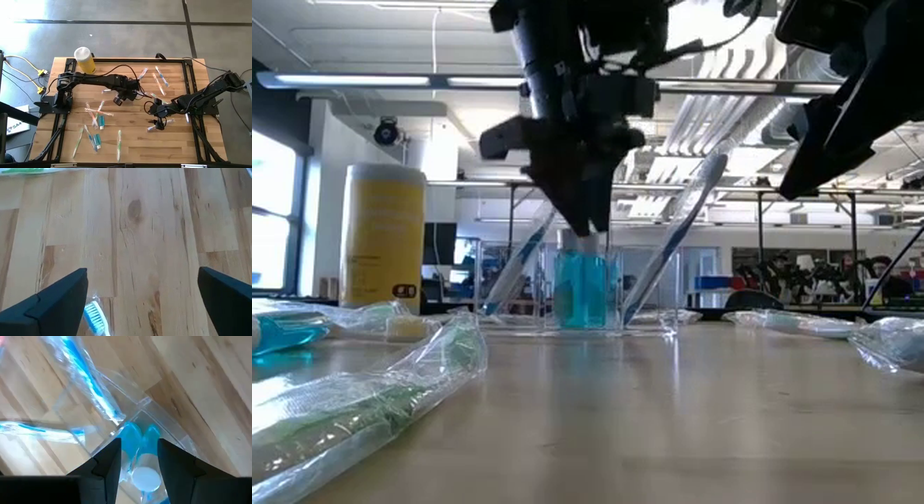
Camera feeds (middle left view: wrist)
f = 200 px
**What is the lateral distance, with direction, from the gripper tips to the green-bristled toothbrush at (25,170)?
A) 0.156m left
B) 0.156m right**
A

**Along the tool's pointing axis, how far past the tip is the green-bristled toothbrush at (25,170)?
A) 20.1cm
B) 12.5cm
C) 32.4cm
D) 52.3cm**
A

